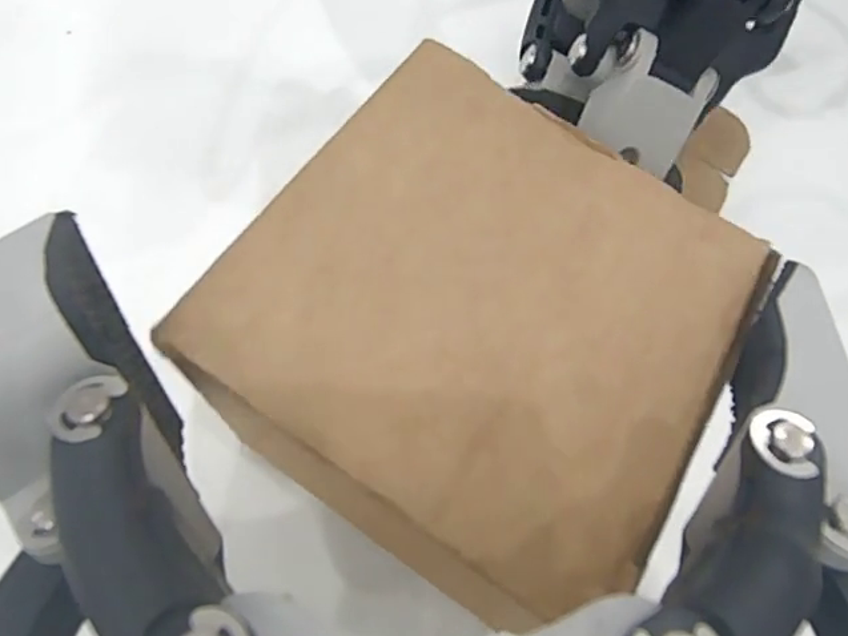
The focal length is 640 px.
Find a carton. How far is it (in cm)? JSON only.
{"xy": [457, 346], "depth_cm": 10.3}
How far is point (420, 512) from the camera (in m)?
0.09
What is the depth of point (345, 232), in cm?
11.2
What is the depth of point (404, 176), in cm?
12.0
